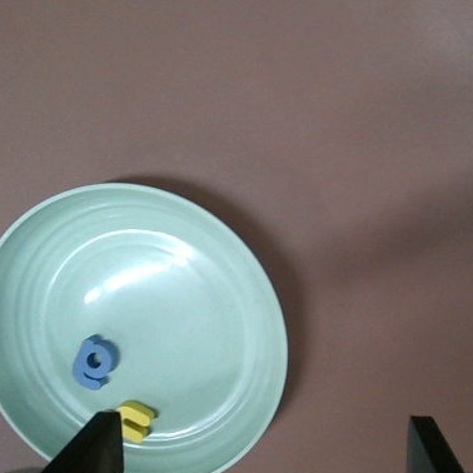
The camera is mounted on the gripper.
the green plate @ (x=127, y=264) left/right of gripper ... left
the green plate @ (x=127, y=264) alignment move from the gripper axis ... left by 0.10 metres, up by 0.04 metres
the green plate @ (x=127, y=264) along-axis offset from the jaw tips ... 0.15 metres
